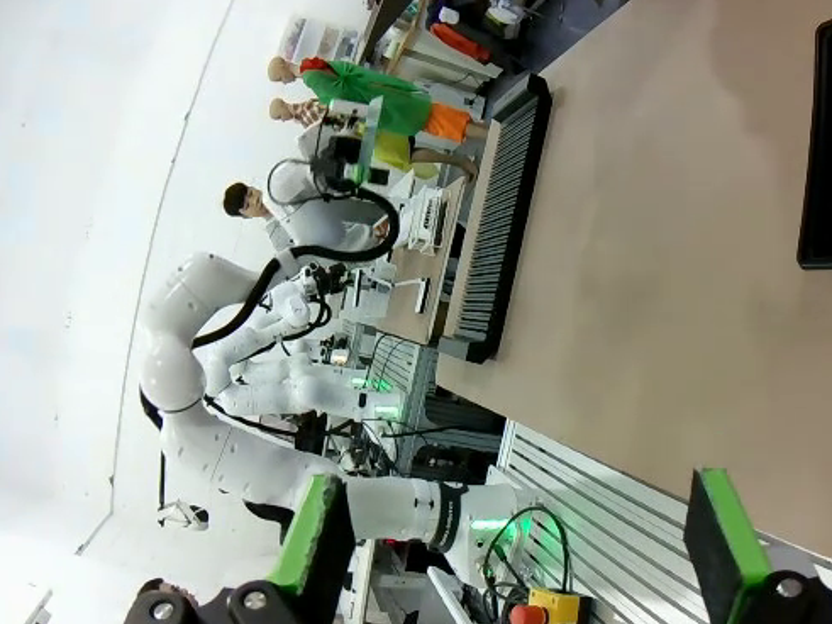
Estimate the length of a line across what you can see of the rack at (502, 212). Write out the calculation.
Real size ≈ 47.7 cm
Opposite edges: (466, 359), (532, 77)
Size in pixels = √((532 - 466)² + (359 - 77)²) = 290 px
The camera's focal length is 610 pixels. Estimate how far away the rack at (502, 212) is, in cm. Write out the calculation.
Distance from the camera = focal length · real size / size in pixels = 610 · 47.7 / 290 = 100.3 cm
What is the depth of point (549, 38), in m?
3.87
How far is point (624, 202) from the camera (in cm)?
68.3
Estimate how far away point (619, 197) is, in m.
0.70
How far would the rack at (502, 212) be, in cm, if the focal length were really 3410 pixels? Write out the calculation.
Distance from the camera = focal length · real size / size in pixels = 3410 · 47.7 / 290 = 560.9 cm
